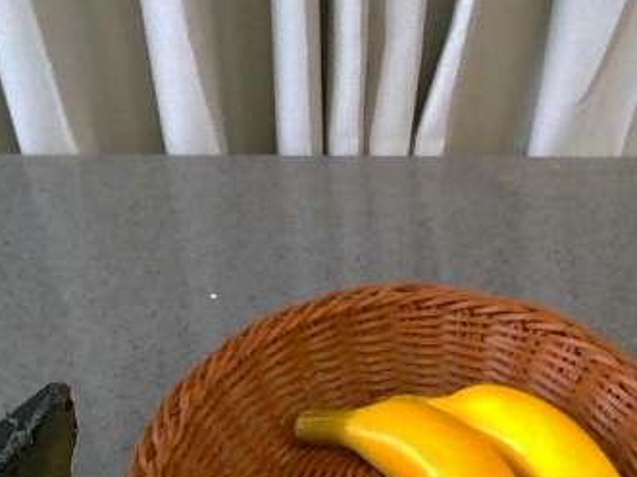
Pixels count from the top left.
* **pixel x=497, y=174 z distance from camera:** 25 inches
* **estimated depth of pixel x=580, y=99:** 24 inches
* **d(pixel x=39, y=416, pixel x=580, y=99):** 23 inches
